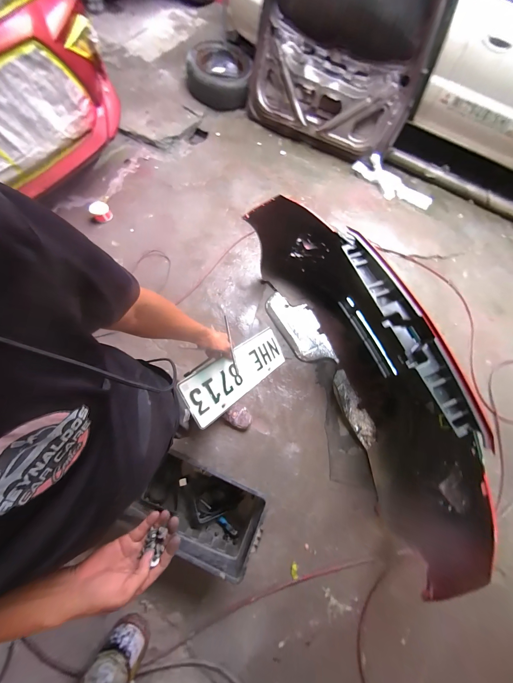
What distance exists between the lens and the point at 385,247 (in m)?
1.729

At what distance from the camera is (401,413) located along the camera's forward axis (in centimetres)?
124.6

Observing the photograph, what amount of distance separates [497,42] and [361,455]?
2234 millimetres

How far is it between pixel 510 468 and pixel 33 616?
6.166 ft

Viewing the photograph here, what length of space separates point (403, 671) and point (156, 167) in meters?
2.997

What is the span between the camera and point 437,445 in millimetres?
1087

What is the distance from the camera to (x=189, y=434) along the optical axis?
1211mm

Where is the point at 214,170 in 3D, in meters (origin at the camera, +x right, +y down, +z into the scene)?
(-0.321, -1.327, 1.897)

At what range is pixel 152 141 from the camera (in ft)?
6.046

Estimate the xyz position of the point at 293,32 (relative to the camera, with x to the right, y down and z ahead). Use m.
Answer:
(0.242, -2.011, 1.591)

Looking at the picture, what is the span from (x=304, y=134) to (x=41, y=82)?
5.283 ft

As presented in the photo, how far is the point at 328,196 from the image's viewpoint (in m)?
1.887

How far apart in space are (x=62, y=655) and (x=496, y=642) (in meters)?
1.623

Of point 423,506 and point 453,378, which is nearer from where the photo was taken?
point 453,378

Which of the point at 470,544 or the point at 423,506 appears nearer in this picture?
the point at 470,544

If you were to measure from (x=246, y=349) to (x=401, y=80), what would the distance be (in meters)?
2.026

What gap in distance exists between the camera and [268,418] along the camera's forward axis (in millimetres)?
1280

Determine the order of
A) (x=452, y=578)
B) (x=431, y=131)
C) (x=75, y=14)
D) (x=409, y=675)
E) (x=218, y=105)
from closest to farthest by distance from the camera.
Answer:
(x=452, y=578) → (x=409, y=675) → (x=75, y=14) → (x=431, y=131) → (x=218, y=105)

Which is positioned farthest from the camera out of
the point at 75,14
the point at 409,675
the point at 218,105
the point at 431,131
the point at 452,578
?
the point at 218,105

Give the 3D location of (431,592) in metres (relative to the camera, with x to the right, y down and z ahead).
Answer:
(0.549, 0.786, 0.768)

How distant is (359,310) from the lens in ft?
4.440

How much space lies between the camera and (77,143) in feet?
4.500
